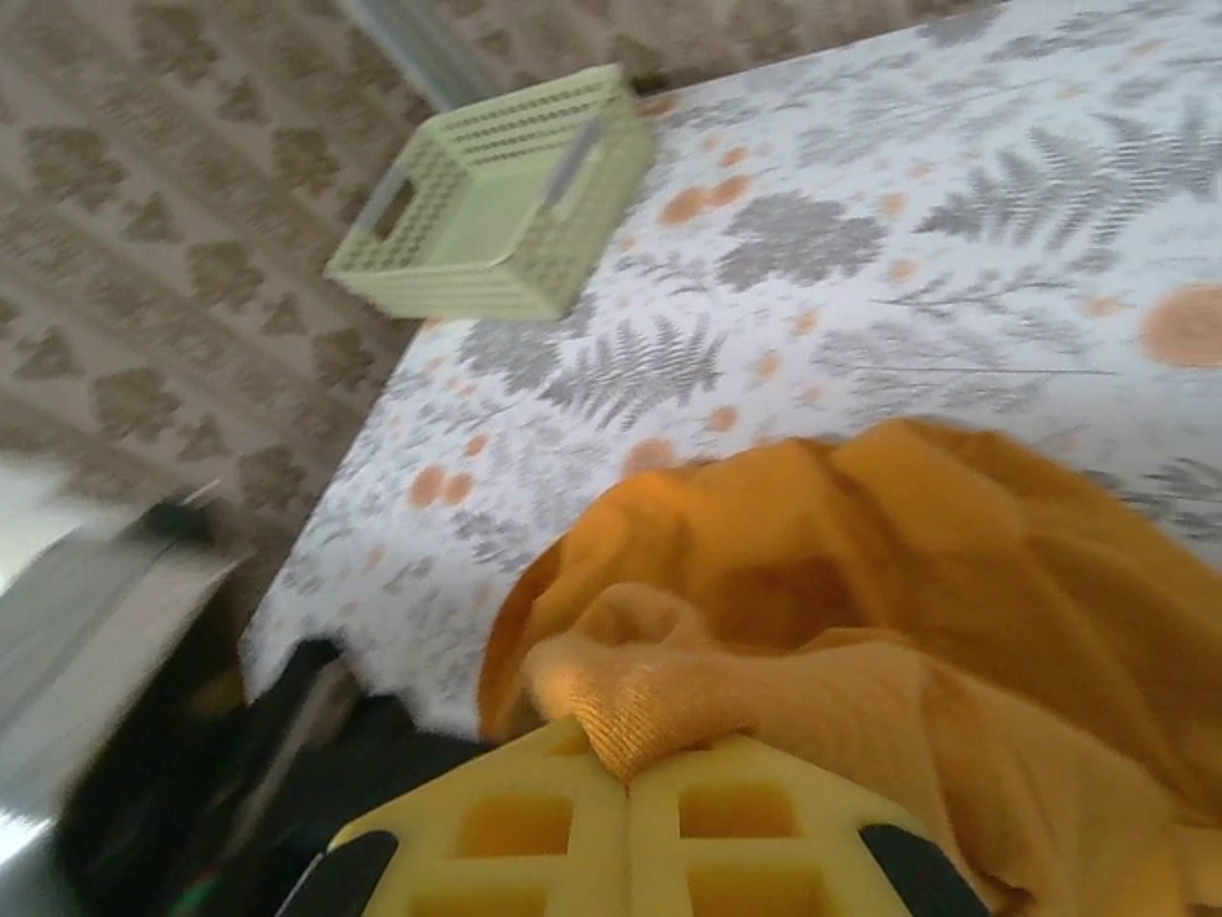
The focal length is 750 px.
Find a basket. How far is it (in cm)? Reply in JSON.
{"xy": [501, 191], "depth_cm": 78.0}
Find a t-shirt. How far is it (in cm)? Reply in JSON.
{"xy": [917, 574], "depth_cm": 30.5}
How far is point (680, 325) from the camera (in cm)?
52.7
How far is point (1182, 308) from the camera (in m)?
0.34
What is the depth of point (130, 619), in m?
0.10
